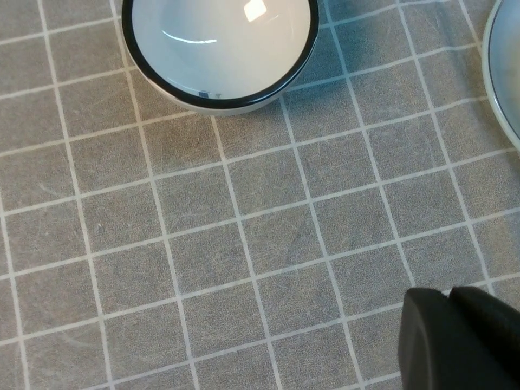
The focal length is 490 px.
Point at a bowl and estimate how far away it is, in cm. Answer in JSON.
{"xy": [221, 50], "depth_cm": 30.8}
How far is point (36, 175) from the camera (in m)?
0.314
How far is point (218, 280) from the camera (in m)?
0.307
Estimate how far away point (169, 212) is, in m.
0.313
